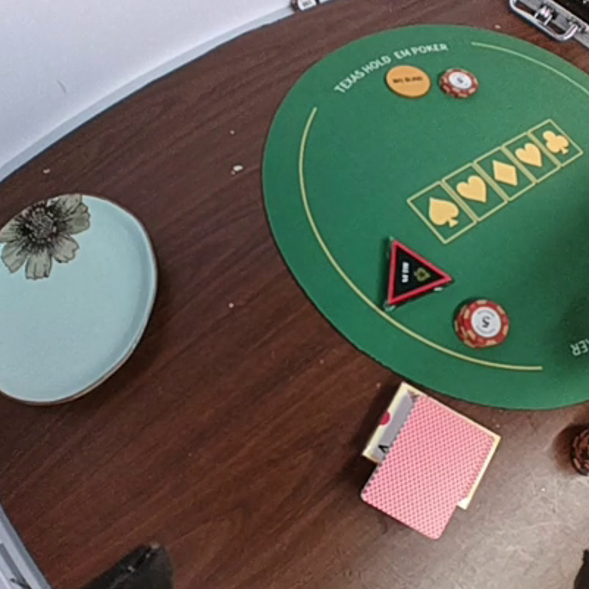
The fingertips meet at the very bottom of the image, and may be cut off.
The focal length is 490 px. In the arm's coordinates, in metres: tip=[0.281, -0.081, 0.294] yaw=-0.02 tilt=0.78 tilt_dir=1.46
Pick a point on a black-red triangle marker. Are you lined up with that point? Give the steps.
Black-red triangle marker: at (416, 276)
Where the gripper would land if lowered straight down: (337, 522)
Gap right in the image ≈ 0.062 m
Gap up in the image ≈ 0.202 m
Image right, in the arm's axes = (cos(yaw), sin(yaw)) = (cos(-0.02), sin(-0.02)) = (1.000, -0.020)
Image up, in the arm's axes = (-sin(yaw), cos(yaw)) = (0.020, 1.000)
Move = gap right × image right + gap up × image up = 0.062 × (1.000, -0.020) + 0.202 × (0.020, 1.000) = (0.066, 0.201) m
Goal = tip + move = (0.281, -0.081) + (0.066, 0.201) = (0.347, 0.120) m
Length of the move = √(0.066² + 0.201²) = 0.212 m
Lined up (within 0.02 m)? 0.212 ≥ 0.02, so no
